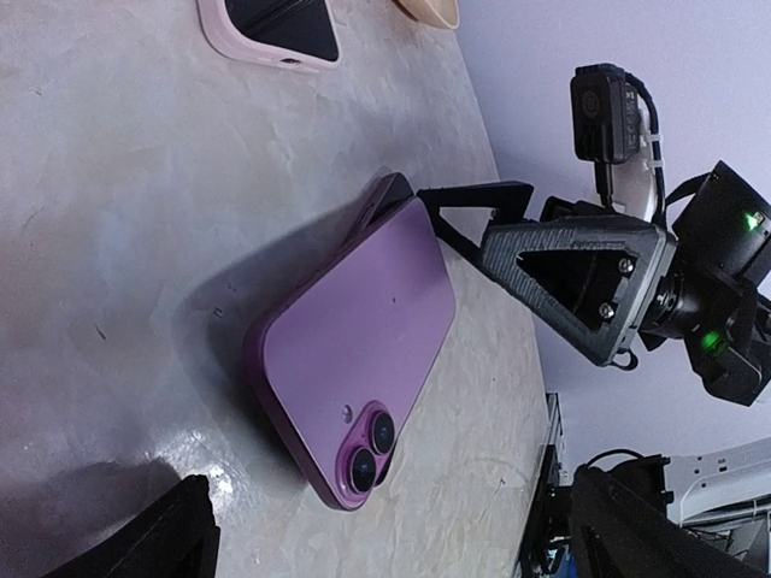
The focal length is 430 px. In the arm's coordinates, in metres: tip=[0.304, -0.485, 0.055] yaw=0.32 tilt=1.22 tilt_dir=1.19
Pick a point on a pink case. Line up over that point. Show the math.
Pink case: pixel (346, 352)
Where the gripper would land: (260, 486)
Offset right in the image ≈ 0.018 m
Offset up in the image ≈ 0.044 m
Image right, in the arm's axes = (cos(yaw), sin(yaw)) = (cos(0.32), sin(0.32)) = (0.949, 0.315)
Image up, in the arm's axes = (-sin(yaw), cos(yaw)) = (-0.315, 0.949)
Move = offset right · image right + offset up · image up = 0.018 · (0.949, 0.315) + 0.044 · (-0.315, 0.949) = (0.003, 0.047) m
New position = tip + move = (0.304, -0.485) + (0.003, 0.047) = (0.307, -0.438) m
Distance to move = √(0.003² + 0.047²) = 0.047 m
Lined up before moving (within 0.02 m)? 0.047 ≥ 0.02, so no
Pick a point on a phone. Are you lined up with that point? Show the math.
Phone: pixel (274, 33)
Where the gripper would land: (260, 486)
Offset right in the image ≈ -0.031 m, ignoring height (the point only appears right of the landing spot because of the viewpoint)
Offset up in the image ≈ 0.152 m
Image right, in the arm's axes = (cos(yaw), sin(yaw)) = (cos(0.32), sin(0.32)) = (0.949, 0.315)
Image up, in the arm's axes = (-sin(yaw), cos(yaw)) = (-0.315, 0.949)
Move = offset right · image right + offset up · image up = -0.031 · (0.949, 0.315) + 0.152 · (-0.315, 0.949) = (-0.077, 0.134) m
New position = tip + move = (0.304, -0.485) + (-0.077, 0.134) = (0.227, -0.351) m
Distance to move = √((-0.077)² + 0.134²) = 0.155 m
Lined up (within 0.02 m)? 0.155 ≥ 0.02, so no
